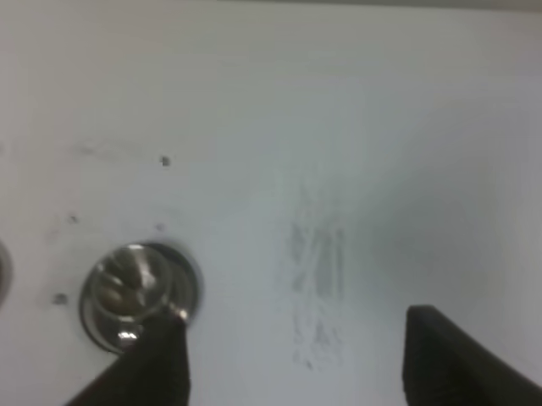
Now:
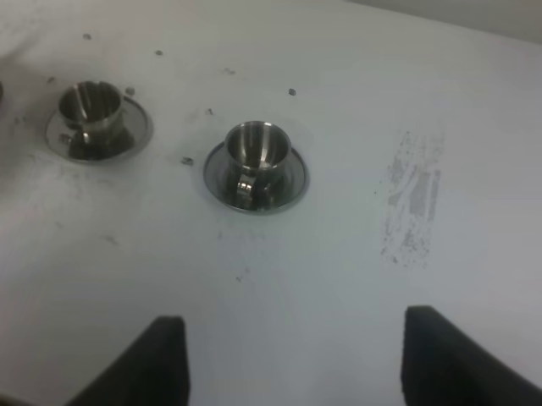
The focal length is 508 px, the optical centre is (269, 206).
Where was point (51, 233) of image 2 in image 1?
out of view
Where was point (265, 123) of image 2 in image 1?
[134, 247]
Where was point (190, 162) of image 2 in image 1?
[64, 300]
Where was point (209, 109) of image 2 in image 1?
[72, 217]
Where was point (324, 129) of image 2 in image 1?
[209, 206]
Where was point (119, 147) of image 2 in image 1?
out of view
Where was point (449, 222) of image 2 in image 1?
[358, 297]
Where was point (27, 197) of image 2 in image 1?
out of view
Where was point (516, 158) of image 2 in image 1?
[418, 187]
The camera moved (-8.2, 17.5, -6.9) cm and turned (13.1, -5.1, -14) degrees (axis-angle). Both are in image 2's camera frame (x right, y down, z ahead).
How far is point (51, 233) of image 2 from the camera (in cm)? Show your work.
Same point in image 1: out of view, so can't triangulate
Estimated depth ≈ 42.0 cm
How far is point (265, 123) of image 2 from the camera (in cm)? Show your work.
Same point in image 1: (134, 247)
Lens distortion: small
Corrected for the turn = (134, 247) rotated by (-13.1, 5.1, 14) degrees = (157, 335)
Shift in y = 335 − 123 = 212 px
Pixels from centre = 335 − 206 = 129 px
Depth = (focal length × move down − pixels from centre × move ahead) / shift = (508 × 17.5 − 129 × (-6.9)) / 212 = (8890 − (-890.1)) / 212 = 9780.1 / 212 = 46.1 cm
